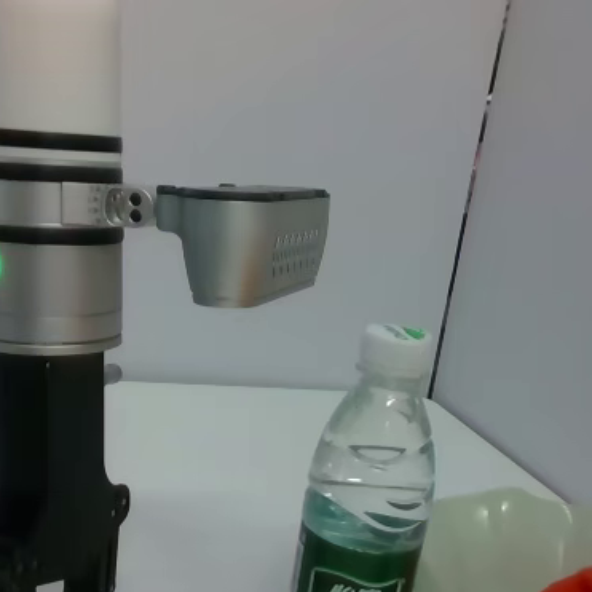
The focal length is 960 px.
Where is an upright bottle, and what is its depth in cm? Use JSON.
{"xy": [366, 528], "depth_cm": 43.5}
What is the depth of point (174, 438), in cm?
75.7
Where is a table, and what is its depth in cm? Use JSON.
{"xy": [208, 481], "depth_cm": 68.7}
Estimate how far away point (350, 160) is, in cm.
87.6
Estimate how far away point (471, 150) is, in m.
0.909
